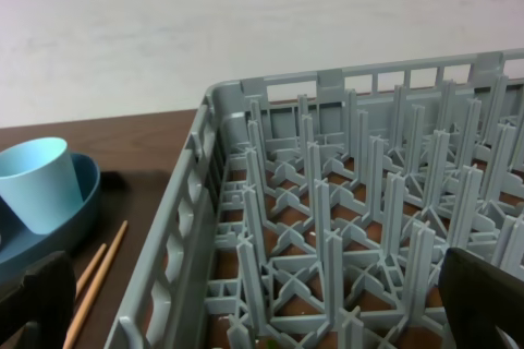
1. Looking at this photo's reflection in a mirror, which side of the picture is the blue plate at [32, 249] on, right or left?
right
2. Which way should the camera pan to bring the blue plate at [32, 249] to the middle of the frame: left or right?
left
